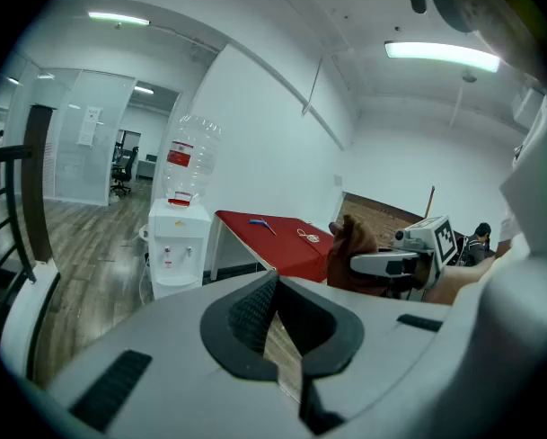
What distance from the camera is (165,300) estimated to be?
0.059 metres

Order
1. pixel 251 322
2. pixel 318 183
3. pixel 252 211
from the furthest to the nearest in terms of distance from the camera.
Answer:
pixel 318 183, pixel 252 211, pixel 251 322

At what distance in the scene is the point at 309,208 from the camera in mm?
1881

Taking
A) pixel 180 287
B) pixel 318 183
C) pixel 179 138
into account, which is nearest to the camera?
pixel 179 138

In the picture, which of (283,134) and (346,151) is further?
(346,151)

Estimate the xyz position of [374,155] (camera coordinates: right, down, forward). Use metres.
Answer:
(1.672, -1.045, 1.776)

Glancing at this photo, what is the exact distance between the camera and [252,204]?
130.6 centimetres

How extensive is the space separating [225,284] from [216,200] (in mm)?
1104

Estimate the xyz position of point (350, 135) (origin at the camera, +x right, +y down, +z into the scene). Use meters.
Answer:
(1.325, -1.433, 1.890)

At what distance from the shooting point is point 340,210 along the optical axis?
7.539ft

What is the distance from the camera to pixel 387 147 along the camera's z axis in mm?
1628

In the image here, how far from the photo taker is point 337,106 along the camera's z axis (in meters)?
1.463

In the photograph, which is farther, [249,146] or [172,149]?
[249,146]

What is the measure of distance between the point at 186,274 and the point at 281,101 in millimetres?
1630

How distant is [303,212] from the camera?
1826mm

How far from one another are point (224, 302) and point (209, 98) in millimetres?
1218

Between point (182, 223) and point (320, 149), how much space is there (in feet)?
5.768

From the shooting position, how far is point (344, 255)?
171mm

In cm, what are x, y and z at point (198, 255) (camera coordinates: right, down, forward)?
(-41.3, 20.5, 69.0)

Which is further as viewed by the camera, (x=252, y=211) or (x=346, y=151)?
(x=346, y=151)

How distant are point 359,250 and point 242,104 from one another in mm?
1268

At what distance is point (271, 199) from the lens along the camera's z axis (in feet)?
4.668

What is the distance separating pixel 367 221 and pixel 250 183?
6.461ft
